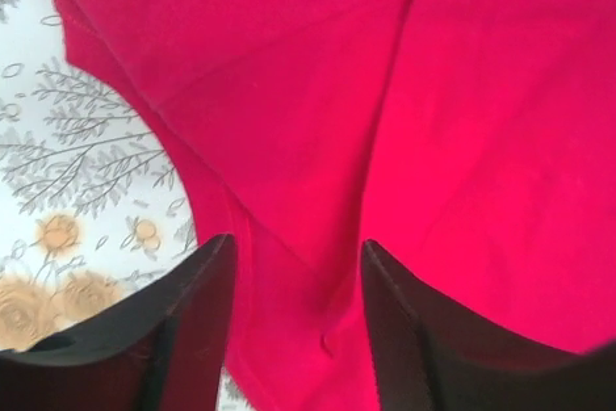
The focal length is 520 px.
(1) how far ahead along the gripper direction is the red cloth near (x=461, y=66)
Roughly is fine.
Solution: Around 11 centimeters
(2) In this wrist-cam shot, is the red cloth on the left or the right side of the fingers?
Solution: Right
